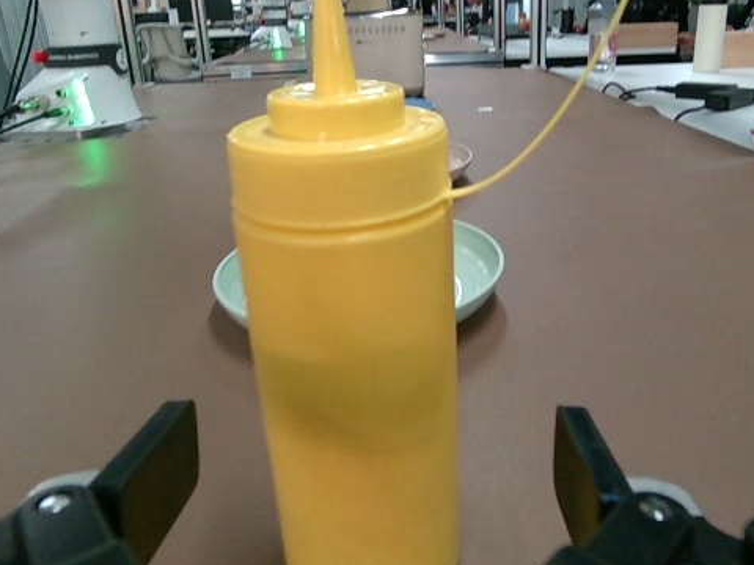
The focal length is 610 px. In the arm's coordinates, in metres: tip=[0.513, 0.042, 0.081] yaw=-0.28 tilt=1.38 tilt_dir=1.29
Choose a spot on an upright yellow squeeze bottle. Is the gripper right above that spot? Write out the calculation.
Upright yellow squeeze bottle: pixel (347, 289)
Spot straight below the gripper: (381, 418)
Offset right in the image ~ -0.005 m
Offset up in the image ~ 0.001 m
Image right, in the arm's axes = (cos(yaw), sin(yaw)) = (cos(-0.28), sin(-0.28)) = (0.961, -0.276)
Image up, in the arm's axes = (-sin(yaw), cos(yaw)) = (0.276, 0.961)
Move = offset right * image right + offset up * image up = -0.005 * (0.961, -0.276) + 0.001 * (0.276, 0.961) = (-0.005, 0.002) m
New position = tip + move = (0.513, 0.042) + (-0.005, 0.002) = (0.508, 0.044) m
Distance to move = sqrt((-0.005)**2 + 0.002**2) = 0.005 m
Lined up (within 0.02 m)? 0.005 < 0.02, so yes
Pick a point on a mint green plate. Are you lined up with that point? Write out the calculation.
Mint green plate: pixel (478, 269)
Spot straight below the gripper: (381, 418)
Offset right in the image ~ 0.051 m
Offset up in the image ~ 0.259 m
Image right, in the arm's axes = (cos(yaw), sin(yaw)) = (cos(-0.28), sin(-0.28)) = (0.961, -0.276)
Image up, in the arm's axes = (-sin(yaw), cos(yaw)) = (0.276, 0.961)
Move = offset right * image right + offset up * image up = 0.051 * (0.961, -0.276) + 0.259 * (0.276, 0.961) = (0.120, 0.235) m
New position = tip + move = (0.513, 0.042) + (0.120, 0.235) = (0.633, 0.277) m
Distance to move = sqrt(0.120**2 + 0.235**2) = 0.264 m
Lined up (within 0.02 m)? 0.264 >= 0.02, so no
